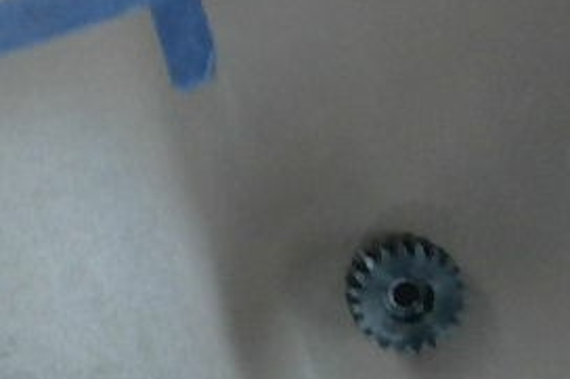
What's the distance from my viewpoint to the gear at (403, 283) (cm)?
18.9 centimeters.

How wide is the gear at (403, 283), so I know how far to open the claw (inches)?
0.9 inches.

